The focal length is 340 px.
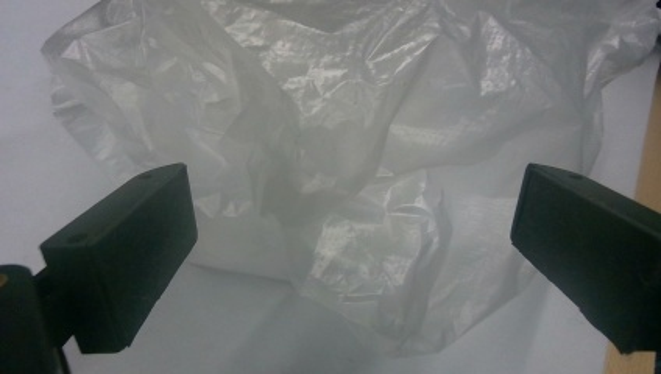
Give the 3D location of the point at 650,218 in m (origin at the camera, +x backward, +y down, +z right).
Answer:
(-0.062, 0.006, 0.060)

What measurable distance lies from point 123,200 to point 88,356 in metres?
0.074

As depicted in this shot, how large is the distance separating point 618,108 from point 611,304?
1.065 ft

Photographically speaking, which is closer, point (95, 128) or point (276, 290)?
point (276, 290)

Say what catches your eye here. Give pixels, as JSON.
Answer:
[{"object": "bag", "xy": [351, 156]}]

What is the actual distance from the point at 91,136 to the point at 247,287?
0.109 meters

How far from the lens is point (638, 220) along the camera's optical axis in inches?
2.40

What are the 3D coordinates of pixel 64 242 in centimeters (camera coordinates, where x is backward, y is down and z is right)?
(-5.2, 0.9, -4.1)

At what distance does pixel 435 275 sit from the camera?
13.3 centimetres

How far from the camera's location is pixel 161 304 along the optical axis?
129 millimetres

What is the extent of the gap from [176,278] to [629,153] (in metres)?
0.323

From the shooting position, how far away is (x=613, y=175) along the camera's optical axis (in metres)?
0.237

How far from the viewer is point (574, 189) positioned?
2.83 inches

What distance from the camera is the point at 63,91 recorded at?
17.7 cm

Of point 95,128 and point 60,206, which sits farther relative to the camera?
point 95,128

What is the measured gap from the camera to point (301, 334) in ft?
0.436

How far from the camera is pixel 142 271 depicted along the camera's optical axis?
0.064m
